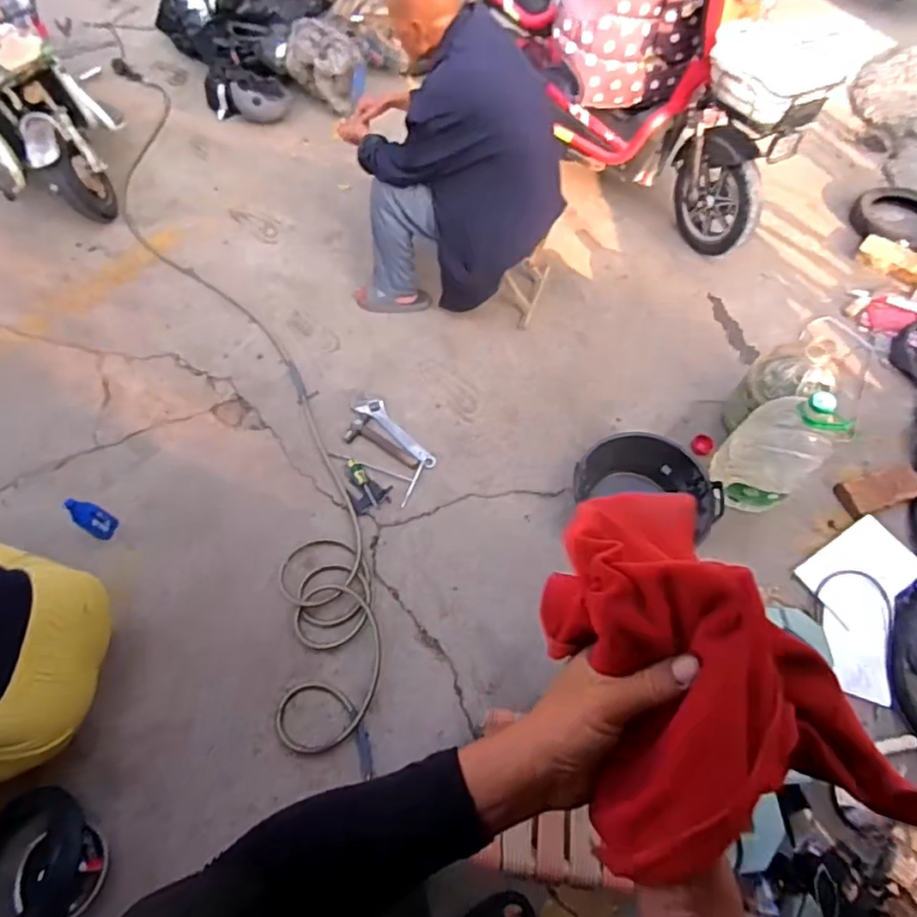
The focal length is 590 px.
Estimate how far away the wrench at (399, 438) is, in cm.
184.6
